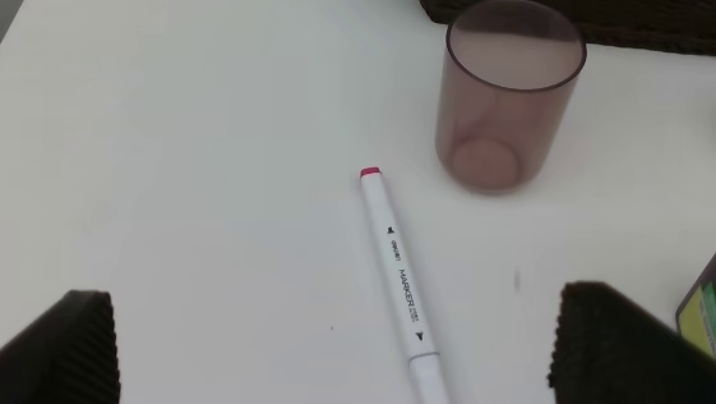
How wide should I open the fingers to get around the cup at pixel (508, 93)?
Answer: 0.059 meters
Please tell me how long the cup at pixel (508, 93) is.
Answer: My estimate is 0.100 meters.
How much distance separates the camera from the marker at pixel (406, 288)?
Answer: About 0.360 meters from the camera.
